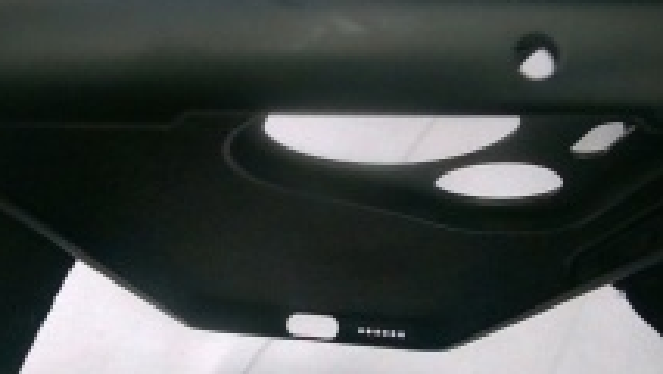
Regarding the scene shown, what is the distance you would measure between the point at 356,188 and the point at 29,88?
3.8 cm

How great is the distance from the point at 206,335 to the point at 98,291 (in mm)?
42

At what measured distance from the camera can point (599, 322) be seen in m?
0.271

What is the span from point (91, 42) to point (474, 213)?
0.048 meters

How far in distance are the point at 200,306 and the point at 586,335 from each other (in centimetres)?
21.1

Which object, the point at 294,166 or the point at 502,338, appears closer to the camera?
the point at 294,166

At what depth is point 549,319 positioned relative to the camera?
0.267 meters

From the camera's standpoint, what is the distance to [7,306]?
3.43 inches

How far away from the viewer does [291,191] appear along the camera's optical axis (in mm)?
76

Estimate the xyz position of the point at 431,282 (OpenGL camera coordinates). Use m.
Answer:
(0.013, -0.013, -0.091)

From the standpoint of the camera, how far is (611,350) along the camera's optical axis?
0.869ft

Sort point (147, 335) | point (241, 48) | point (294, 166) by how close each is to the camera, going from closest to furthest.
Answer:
point (241, 48) → point (294, 166) → point (147, 335)

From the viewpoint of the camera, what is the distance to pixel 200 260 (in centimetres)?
8.7

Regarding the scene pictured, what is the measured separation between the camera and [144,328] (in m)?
0.231

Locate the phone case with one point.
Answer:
(384, 166)

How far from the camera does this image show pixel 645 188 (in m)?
0.072

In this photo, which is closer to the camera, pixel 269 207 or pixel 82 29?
pixel 82 29

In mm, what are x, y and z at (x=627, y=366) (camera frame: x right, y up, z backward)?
(113, -69, -263)
